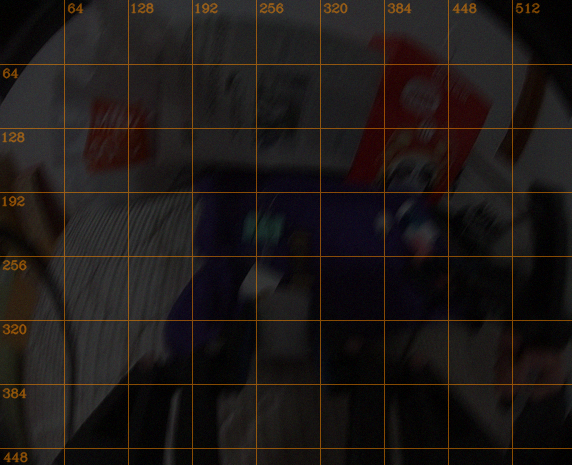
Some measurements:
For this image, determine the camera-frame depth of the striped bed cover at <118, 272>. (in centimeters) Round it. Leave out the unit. 19
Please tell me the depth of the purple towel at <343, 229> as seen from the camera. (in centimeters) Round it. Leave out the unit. 28
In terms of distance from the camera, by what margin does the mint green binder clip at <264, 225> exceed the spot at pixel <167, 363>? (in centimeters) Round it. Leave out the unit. 17
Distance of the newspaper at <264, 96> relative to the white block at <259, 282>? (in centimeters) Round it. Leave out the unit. 21
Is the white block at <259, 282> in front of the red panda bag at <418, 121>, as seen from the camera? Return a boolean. true
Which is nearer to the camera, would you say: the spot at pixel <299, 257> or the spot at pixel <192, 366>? spot at pixel <192, 366>
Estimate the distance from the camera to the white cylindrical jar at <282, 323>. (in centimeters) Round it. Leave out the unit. 10
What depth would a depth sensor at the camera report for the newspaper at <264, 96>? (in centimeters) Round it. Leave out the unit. 21
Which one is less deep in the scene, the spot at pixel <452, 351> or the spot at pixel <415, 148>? spot at pixel <452, 351>
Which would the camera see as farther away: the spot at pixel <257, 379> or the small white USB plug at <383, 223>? small white USB plug at <383, 223>
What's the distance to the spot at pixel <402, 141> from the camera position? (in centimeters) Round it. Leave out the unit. 27
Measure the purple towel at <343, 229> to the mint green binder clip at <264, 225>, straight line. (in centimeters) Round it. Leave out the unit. 11
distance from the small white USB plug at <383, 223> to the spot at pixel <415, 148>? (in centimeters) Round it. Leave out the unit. 14
